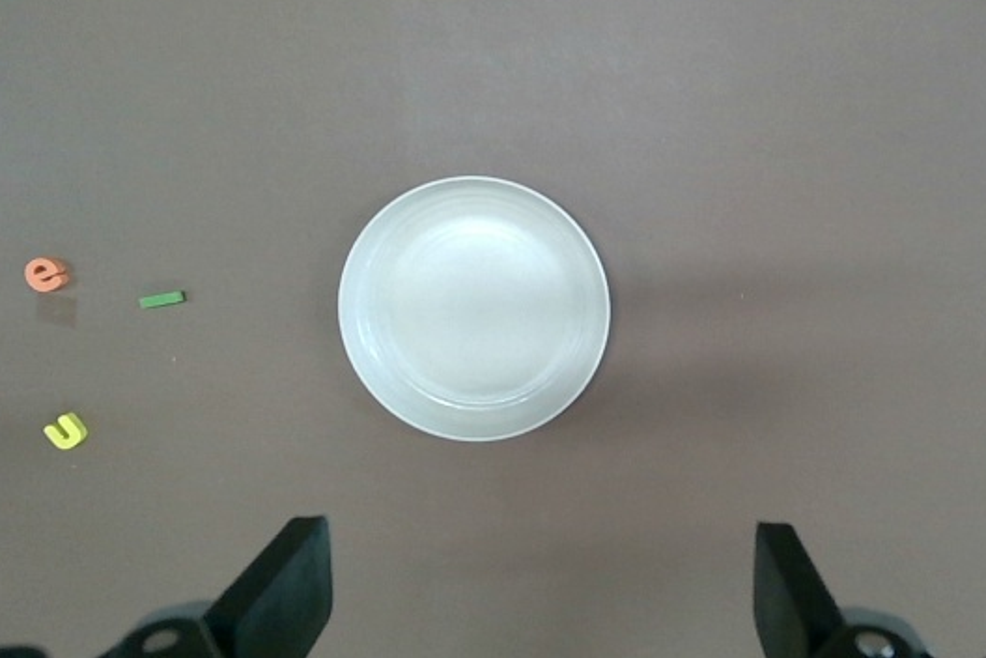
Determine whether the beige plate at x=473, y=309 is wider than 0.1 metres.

yes

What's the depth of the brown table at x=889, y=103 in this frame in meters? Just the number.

0.535

